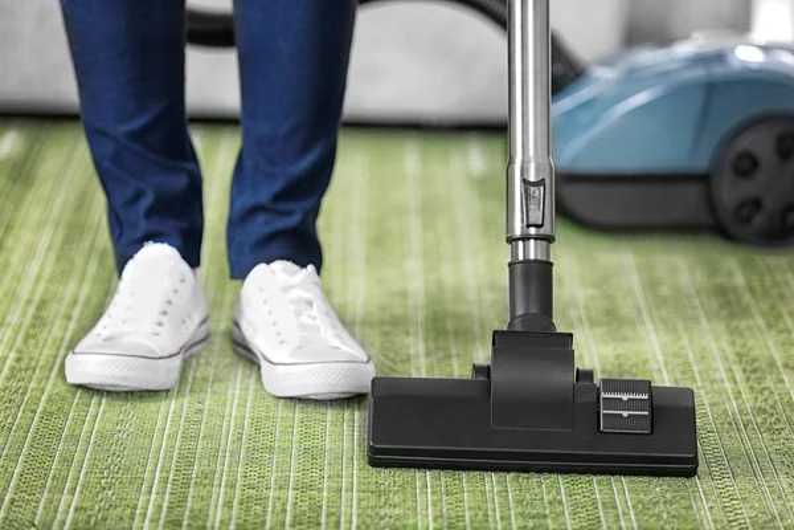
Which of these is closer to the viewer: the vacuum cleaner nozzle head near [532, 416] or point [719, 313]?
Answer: The vacuum cleaner nozzle head near [532, 416] is nearer.
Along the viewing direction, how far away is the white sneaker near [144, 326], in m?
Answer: Approximately 1.657 m.
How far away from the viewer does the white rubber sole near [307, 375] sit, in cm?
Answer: It's 162.2 cm away.
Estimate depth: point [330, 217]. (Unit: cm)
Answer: It's 213.6 cm away.
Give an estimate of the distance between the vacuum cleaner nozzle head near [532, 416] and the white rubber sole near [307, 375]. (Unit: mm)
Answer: Around 220 mm, point to point.
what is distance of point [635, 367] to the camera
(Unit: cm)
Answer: It's about 175.4 cm away.
